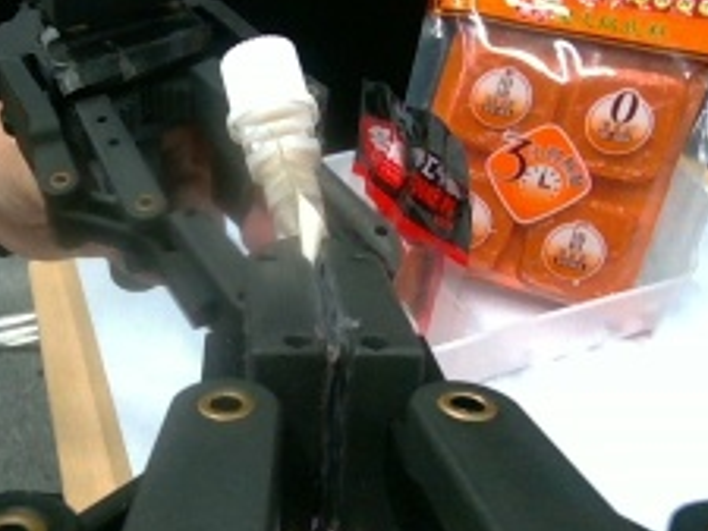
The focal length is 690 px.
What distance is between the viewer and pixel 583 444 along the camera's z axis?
15.36 inches

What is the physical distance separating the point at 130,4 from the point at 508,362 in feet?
0.987

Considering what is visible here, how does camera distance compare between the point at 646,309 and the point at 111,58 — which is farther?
the point at 646,309

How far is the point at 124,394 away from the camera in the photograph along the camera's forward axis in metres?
0.394

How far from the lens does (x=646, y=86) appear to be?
42.5 cm

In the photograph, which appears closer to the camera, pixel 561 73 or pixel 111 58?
pixel 111 58

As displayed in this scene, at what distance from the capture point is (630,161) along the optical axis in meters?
0.434

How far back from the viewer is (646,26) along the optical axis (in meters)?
0.427

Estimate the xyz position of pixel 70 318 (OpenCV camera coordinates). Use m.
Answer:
(-0.204, 0.039, 0.466)

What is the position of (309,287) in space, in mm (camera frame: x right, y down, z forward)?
(-7, 3, 98)

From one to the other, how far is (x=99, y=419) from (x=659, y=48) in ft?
1.296

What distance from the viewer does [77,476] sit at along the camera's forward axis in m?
0.366

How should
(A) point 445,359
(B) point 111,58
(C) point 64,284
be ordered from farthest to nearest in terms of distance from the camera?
(C) point 64,284 → (A) point 445,359 → (B) point 111,58

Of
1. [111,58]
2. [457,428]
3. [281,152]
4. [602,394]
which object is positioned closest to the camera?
[457,428]

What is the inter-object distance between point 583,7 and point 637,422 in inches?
9.48

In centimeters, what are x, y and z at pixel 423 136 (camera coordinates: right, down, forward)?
(3.3, -6.5, 35.7)

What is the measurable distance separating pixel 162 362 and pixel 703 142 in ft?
1.134

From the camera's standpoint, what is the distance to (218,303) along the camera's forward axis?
14.8cm

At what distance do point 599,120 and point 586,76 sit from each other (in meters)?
0.027

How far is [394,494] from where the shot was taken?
0.275ft

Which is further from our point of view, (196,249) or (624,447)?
(624,447)

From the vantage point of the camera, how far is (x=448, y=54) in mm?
445

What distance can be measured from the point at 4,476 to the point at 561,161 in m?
1.055
